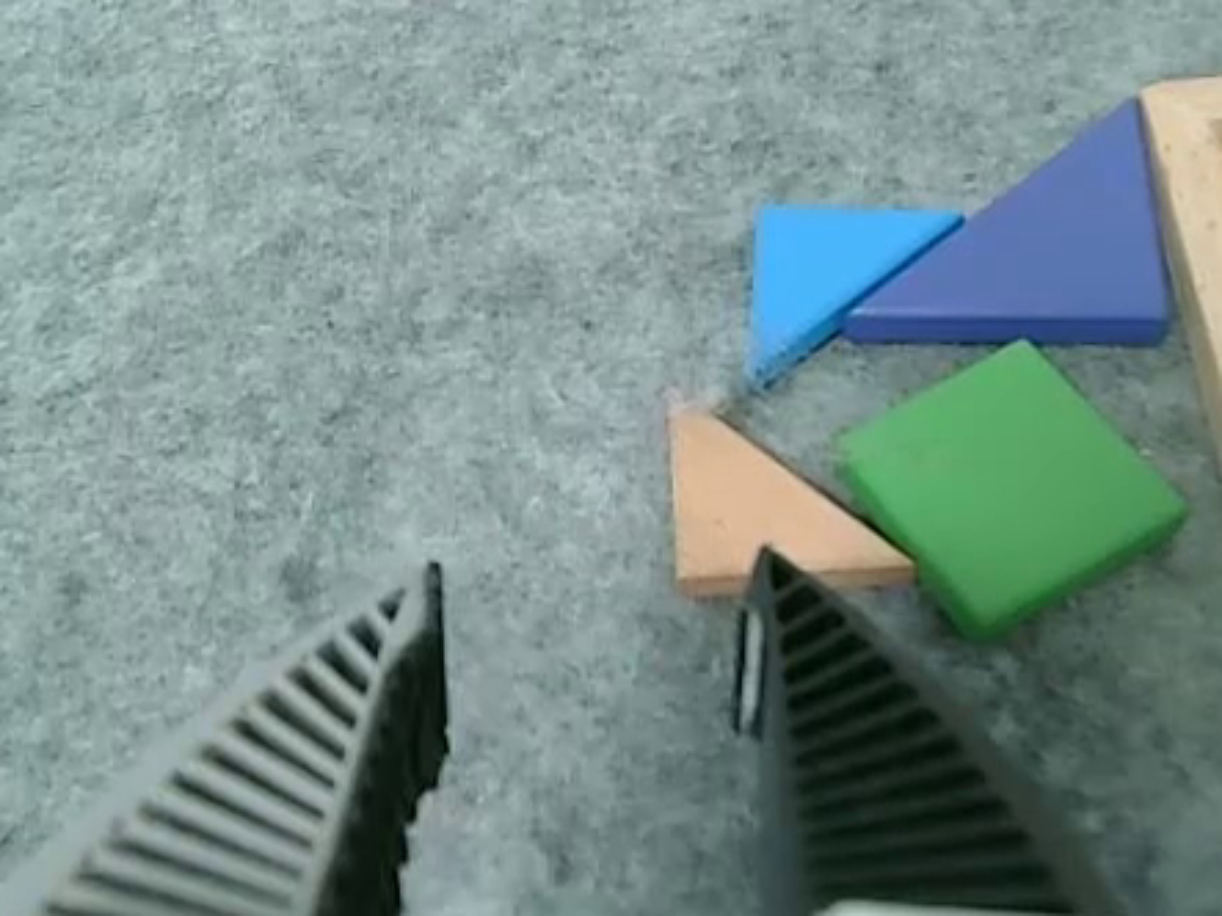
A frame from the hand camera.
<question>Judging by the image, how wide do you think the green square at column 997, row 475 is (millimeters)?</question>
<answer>The estimated width of the green square at column 997, row 475 is 33 mm.</answer>
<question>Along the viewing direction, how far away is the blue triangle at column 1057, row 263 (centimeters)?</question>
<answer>Measured from the camera, the blue triangle at column 1057, row 263 is 19.3 cm away.</answer>
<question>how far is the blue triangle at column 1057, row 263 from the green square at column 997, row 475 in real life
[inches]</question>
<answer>The green square at column 997, row 475 and the blue triangle at column 1057, row 263 sit about 1.6 in from each other.</answer>
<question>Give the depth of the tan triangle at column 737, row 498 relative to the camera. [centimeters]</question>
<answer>In camera coordinates, the tan triangle at column 737, row 498 has a depth of 17.9 cm.</answer>
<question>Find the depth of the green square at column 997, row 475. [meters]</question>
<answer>Along the camera's viewing axis, the green square at column 997, row 475 is 0.171 m out.</answer>
